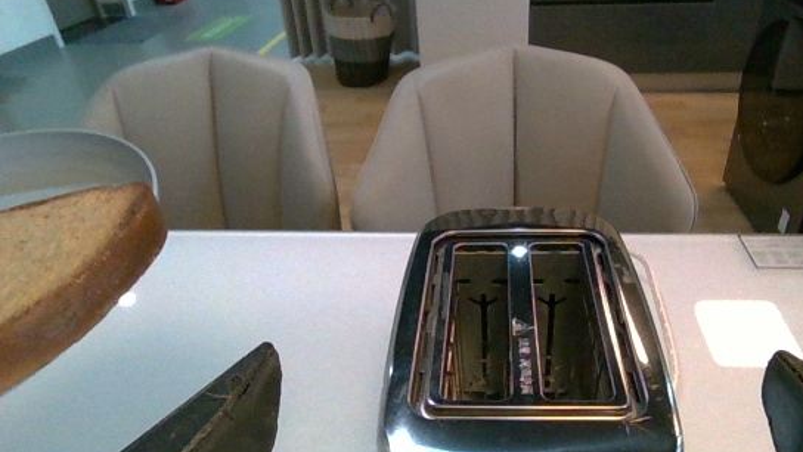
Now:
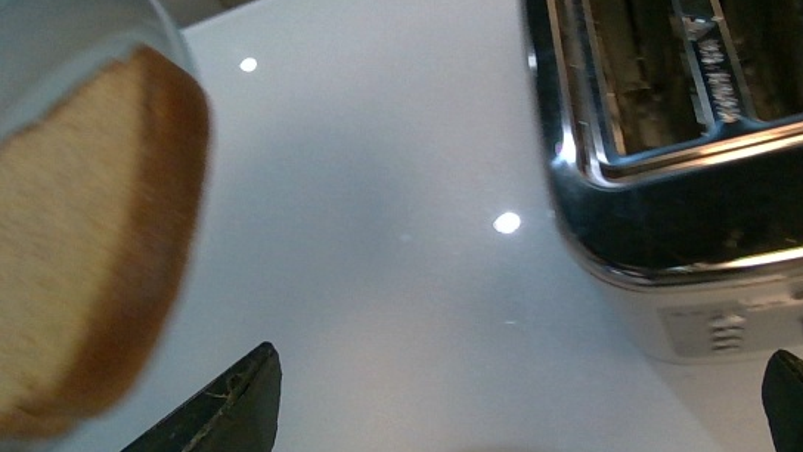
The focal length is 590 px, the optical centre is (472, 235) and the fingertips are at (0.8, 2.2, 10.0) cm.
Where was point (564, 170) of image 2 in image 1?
[398, 398]
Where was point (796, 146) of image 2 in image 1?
[564, 421]
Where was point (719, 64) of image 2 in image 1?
[527, 354]
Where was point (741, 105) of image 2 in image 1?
[536, 385]
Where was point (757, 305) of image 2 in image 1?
out of view
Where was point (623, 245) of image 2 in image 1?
out of view
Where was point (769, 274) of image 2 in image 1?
out of view
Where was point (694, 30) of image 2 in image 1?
[517, 330]
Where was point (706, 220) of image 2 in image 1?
out of view
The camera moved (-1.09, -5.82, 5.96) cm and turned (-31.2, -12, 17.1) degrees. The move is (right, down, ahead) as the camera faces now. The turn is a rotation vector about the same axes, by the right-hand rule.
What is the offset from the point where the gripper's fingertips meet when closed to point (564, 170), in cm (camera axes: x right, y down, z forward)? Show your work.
Match in image 1: (398, 398)
Lens distortion: small
Corrected for the turn = (398, 398) rotated by (31.2, 12, -17.1) degrees = (526, 68)
Parallax in y = 68 − 170 = -102 px
Pixels from centre = 68 − 235 = -167 px
Depth = (focal length × move down − pixels from centre × move ahead) ÷ parallax = (590 × (-5.82) − (-167) × 5.96) ÷ (-102) = (-3433.8 − (-995.32)) ÷ (-102) = -2438.48 ÷ (-102) = 23.9 cm
Right of the camera = (x − centre x) × depth ÷ focal length = (564 − 472) × 23.9 ÷ 590 = 3.7 cm
Down from the camera = (y − centre y) × depth ÷ focal length = (170 − 235) × 23.9 ÷ 590 = -2.6 cm
From the fingertips = (right, down, depth) − fingertips = (3.7, -2.6, 23.9) − (0.8, 2.2, 10.0) = (2.9, -4.8, 13.9) cm
If I closed now, would that point be between the fingertips? no
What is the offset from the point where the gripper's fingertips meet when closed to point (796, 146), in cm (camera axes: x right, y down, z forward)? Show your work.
Match in image 1: (564, 421)
Lens distortion: small
Corrected for the turn = (564, 421) rotated by (31.2, 12, -17.1) degrees = (702, 38)
Parallax in y = 38 − 146 = -108 px
Pixels from centre = 38 − 235 = -197 px
Depth = (focal length × move down − pixels from centre × move ahead) ÷ parallax = (590 × (-5.82) − (-197) × 5.96) ÷ (-108) = (-3433.8 − (-1174.12)) ÷ (-108) = -2259.68 ÷ (-108) = 20.9 cm
Right of the camera = (x − centre x) × depth ÷ focal length = (796 − 472) × 20.9 ÷ 590 = 11.5 cm
Down from the camera = (y − centre y) × depth ÷ focal length = (146 − 235) × 20.9 ÷ 590 = -3.2 cm
From the fingertips = (right, down, depth) − fingertips = (11.5, -3.2, 20.9) − (0.8, 2.2, 10.0) = (10.7, -5.4, 10.9) cm
If I closed now, would that point be between the fingertips? no
